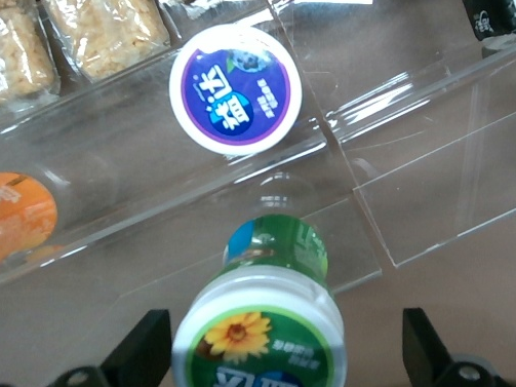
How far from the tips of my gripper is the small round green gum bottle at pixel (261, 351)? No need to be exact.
0.04 meters.
